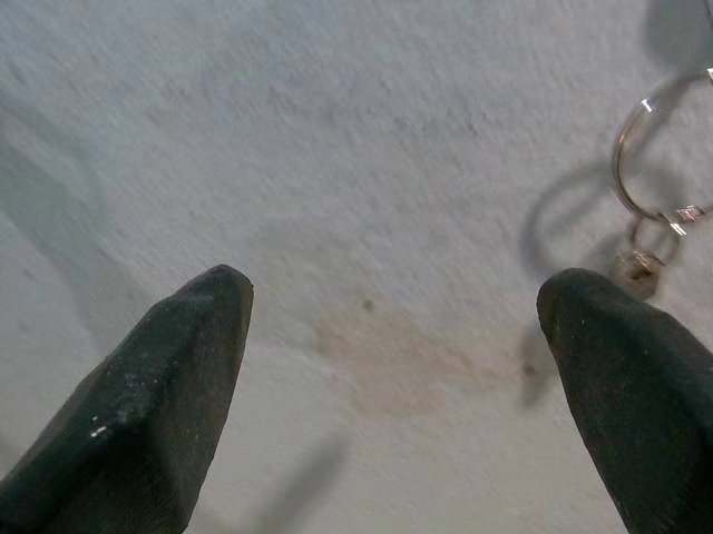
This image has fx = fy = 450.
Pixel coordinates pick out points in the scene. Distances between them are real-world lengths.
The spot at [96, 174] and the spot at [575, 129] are 141 millimetres apart.
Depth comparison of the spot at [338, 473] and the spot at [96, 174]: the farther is the spot at [338, 473].
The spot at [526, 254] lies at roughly 130 millimetres from the camera.
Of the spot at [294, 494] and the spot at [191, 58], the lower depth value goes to the spot at [191, 58].
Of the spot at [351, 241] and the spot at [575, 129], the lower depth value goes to the spot at [575, 129].
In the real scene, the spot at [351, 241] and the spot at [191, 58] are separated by 67 millimetres, point to point.
